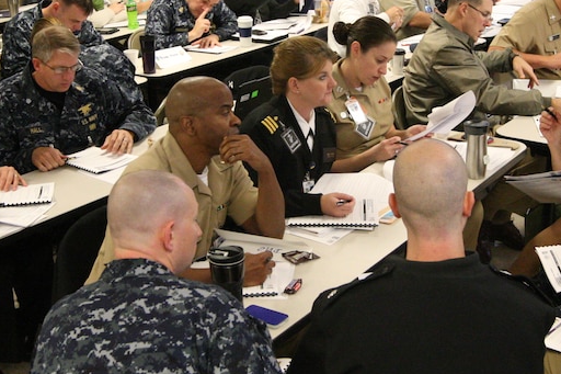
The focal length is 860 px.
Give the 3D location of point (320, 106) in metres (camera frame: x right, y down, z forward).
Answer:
(0.17, -0.33, 3.52)

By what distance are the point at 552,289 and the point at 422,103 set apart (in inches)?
70.3

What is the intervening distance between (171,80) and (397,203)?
354 cm

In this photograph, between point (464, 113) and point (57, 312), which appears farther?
point (464, 113)

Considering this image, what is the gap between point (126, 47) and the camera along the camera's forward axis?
247 inches

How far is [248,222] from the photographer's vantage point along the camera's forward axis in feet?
10.2

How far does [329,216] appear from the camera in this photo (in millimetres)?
3140

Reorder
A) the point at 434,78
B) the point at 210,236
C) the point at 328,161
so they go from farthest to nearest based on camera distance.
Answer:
the point at 434,78, the point at 328,161, the point at 210,236

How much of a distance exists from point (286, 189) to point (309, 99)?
390mm

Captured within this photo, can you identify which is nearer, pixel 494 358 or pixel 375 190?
pixel 494 358

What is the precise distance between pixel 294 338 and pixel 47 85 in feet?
5.80

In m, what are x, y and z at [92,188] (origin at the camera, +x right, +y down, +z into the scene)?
(-0.76, 0.00, 3.51)

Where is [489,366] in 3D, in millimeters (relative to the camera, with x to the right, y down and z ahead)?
(460, 394, 1890)

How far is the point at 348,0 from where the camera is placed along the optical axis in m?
5.51

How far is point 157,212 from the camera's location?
193 cm

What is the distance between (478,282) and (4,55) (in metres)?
4.17

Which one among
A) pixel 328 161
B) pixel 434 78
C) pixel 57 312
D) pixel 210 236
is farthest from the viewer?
pixel 434 78

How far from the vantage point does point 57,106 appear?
12.8ft

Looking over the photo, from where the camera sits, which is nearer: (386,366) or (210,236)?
(386,366)

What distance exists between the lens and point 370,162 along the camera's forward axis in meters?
3.74

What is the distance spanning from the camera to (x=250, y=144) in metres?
2.88

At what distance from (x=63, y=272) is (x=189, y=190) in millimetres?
890

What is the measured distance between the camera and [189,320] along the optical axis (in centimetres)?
177
